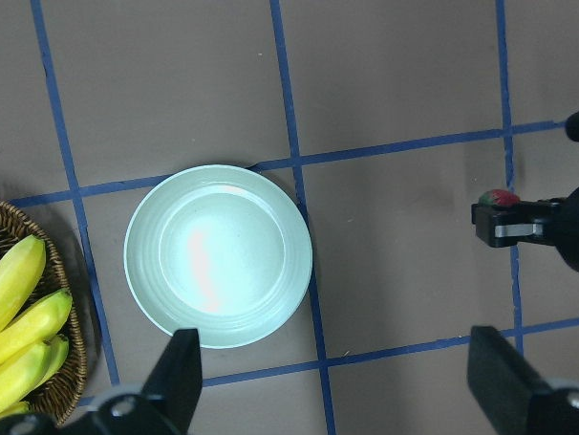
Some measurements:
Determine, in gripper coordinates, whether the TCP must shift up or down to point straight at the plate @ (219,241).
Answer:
down
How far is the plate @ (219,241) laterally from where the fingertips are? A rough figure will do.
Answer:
left: 11 centimetres
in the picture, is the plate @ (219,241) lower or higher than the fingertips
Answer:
higher
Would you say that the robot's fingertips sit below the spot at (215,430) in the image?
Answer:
no
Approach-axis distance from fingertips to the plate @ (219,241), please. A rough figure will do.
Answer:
32 centimetres
